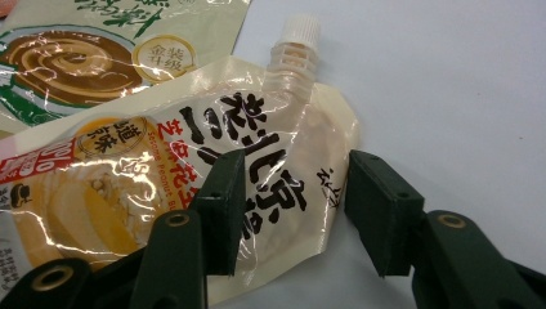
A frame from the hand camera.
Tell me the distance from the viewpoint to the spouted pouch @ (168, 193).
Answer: 8.5 cm
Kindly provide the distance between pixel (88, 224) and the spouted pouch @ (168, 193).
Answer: 2.6 cm
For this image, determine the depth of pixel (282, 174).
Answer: 9.1 cm
